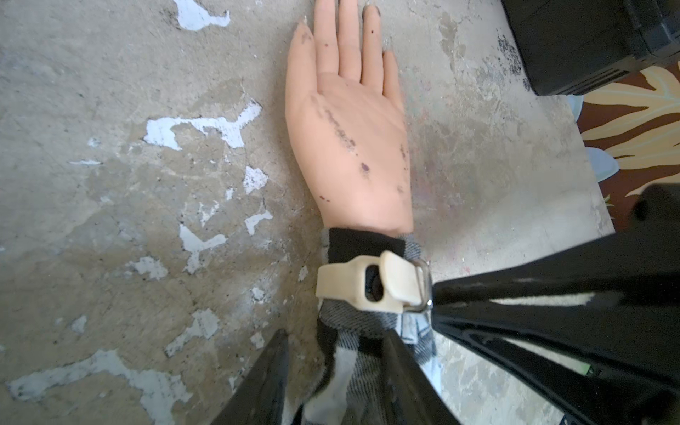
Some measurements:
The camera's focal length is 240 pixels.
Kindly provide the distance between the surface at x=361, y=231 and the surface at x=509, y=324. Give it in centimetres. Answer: 6.3 cm.
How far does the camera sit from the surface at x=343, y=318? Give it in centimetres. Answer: 10.0 cm.
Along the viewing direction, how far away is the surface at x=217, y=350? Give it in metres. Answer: 0.117 m.
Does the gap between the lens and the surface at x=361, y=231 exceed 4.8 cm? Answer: Yep.
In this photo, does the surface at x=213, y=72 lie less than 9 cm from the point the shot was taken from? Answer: Nope.
